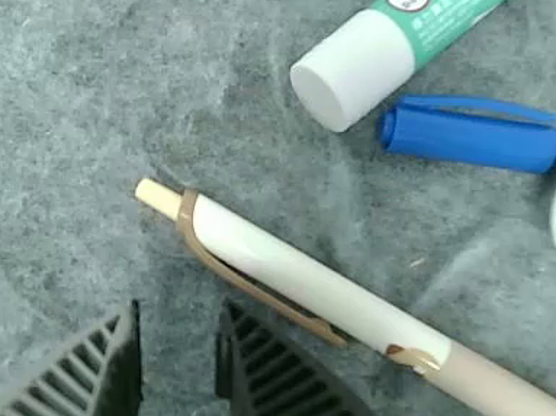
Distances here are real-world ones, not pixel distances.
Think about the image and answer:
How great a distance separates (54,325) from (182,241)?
0.122 ft

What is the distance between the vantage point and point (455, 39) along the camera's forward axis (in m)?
0.184

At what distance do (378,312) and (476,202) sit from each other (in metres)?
0.042

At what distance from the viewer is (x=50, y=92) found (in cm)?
16.9

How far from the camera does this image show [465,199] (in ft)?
0.565

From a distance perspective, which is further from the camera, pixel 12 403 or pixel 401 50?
pixel 401 50

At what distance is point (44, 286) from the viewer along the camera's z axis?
155mm

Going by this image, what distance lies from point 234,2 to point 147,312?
87mm

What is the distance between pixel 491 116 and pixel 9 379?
137mm

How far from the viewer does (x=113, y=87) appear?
0.560 ft

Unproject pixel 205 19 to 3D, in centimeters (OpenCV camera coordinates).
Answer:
(-2.0, -5.1, 17.9)

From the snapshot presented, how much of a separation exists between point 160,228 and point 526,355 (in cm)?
9.3

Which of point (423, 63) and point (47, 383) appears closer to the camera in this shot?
point (47, 383)

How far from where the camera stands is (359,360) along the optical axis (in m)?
0.157

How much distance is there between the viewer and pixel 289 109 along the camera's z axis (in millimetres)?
173

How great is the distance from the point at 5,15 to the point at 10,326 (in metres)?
0.084

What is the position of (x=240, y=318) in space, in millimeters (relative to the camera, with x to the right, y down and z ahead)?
(-8, 23, 135)

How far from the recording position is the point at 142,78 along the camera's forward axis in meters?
0.172

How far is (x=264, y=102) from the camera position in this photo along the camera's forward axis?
0.570ft

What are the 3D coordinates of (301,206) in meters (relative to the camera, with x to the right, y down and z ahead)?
(0.006, 0.000, 0.167)
